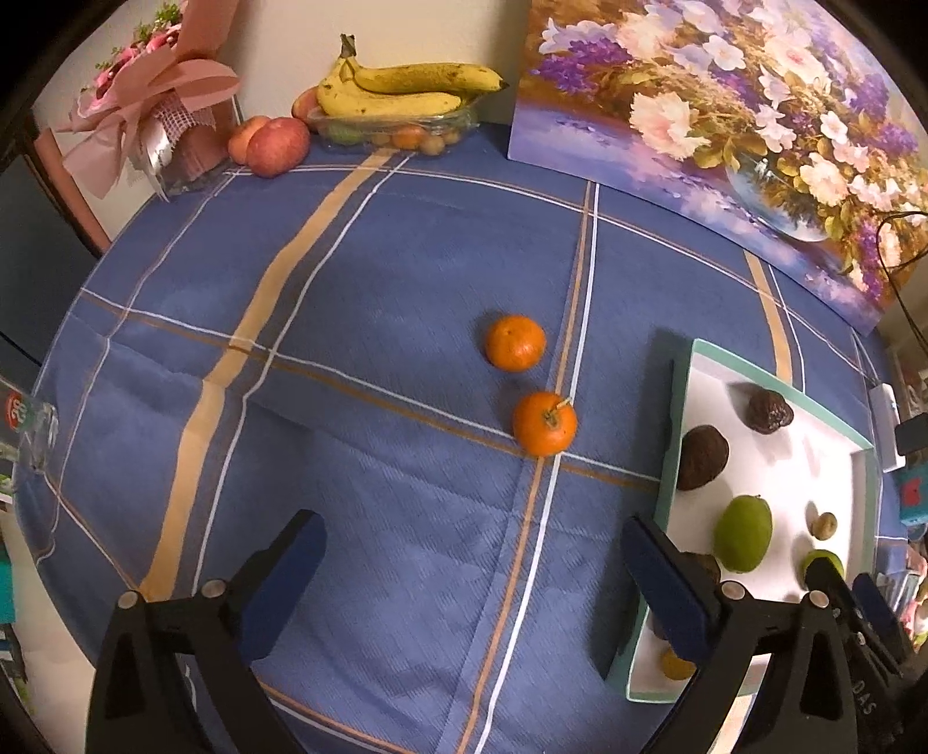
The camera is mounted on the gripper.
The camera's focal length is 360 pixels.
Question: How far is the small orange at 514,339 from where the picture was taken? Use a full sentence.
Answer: The small orange at 514,339 has a depth from the camera of 20.4 cm.

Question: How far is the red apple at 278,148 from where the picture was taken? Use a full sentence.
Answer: The red apple at 278,148 has a depth from the camera of 26.9 cm.

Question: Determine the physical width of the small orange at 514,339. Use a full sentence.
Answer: The small orange at 514,339 is roughly 3.5 cm across.

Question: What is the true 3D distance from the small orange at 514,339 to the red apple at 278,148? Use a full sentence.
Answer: The small orange at 514,339 and the red apple at 278,148 sit about 34.4 cm from each other.

